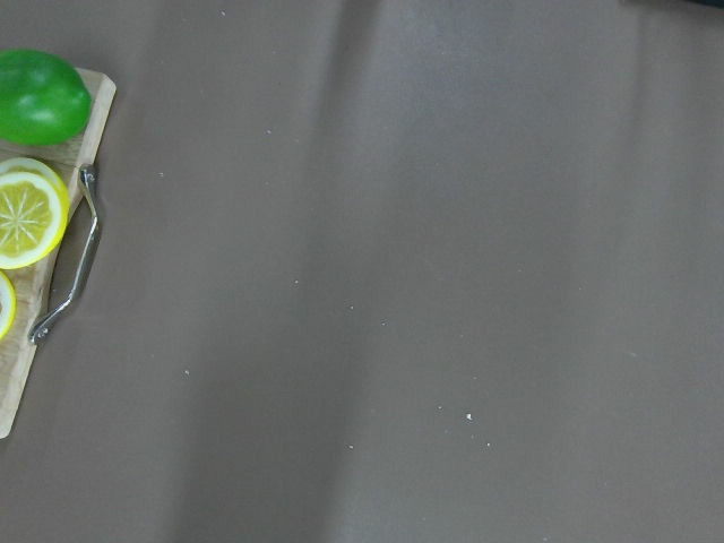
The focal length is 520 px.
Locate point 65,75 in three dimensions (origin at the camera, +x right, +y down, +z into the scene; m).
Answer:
(-0.173, -0.113, 0.302)

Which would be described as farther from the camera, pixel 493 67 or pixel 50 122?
pixel 493 67

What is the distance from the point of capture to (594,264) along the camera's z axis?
335 millimetres

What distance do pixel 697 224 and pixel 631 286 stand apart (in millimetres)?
60

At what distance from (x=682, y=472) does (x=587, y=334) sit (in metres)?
0.099

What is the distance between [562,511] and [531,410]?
6.2 centimetres

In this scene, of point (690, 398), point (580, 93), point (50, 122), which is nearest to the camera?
point (50, 122)

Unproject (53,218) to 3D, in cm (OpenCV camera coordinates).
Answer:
(-18.5, -3.0, 31.1)

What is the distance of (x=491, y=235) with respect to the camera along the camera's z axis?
1.110 ft

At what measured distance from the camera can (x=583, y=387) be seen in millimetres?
325

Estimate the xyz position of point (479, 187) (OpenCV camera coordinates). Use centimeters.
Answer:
(7.6, -5.4, 34.3)

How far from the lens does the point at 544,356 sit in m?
0.328

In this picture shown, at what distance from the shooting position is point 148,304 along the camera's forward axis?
0.337m

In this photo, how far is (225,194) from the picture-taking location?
0.345m

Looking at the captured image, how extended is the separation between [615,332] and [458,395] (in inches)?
4.21

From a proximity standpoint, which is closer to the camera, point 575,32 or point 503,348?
point 503,348

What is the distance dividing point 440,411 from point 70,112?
28.4cm

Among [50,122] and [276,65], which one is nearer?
[50,122]

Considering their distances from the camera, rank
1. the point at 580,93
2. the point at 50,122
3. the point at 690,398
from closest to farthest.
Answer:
the point at 50,122 → the point at 690,398 → the point at 580,93

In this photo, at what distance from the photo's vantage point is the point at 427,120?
0.349 metres

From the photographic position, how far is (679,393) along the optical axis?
32.3 cm

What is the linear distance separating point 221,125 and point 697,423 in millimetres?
358

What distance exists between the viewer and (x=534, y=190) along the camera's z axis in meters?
0.342
